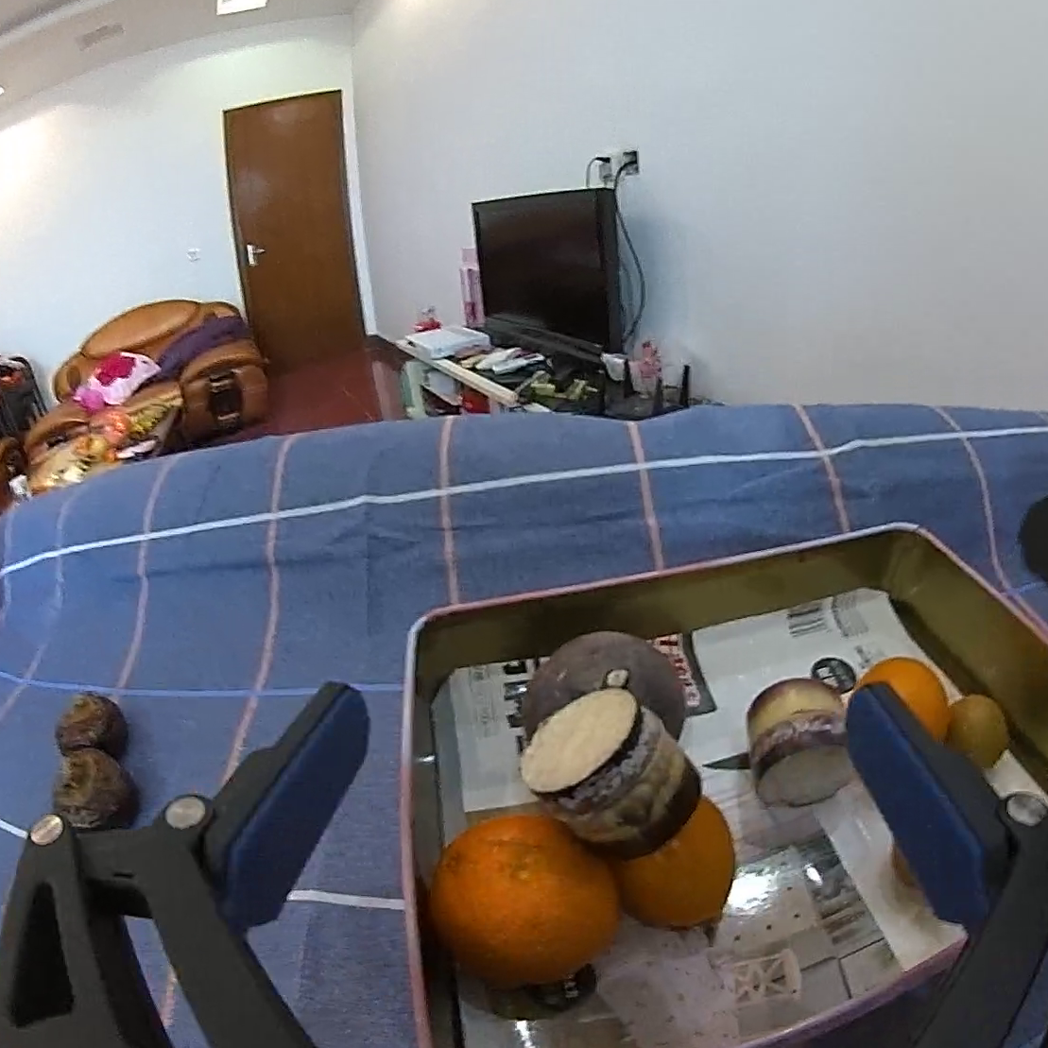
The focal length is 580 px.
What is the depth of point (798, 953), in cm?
11.8
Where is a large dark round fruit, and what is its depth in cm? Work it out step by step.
Location: (644, 662)
Endpoints: (529, 685), (680, 684)
Size in the image = √((680 - 529)² + (685 - 684)²) = 151 px
Physical size ≈ 4.5 cm
Depth = focal length × physical size / size in the image = 580 × 4.5 / 151 = 17.3 cm
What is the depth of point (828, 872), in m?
0.139
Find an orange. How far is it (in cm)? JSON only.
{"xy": [524, 906], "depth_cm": 10.7}
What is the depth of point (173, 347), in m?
2.545
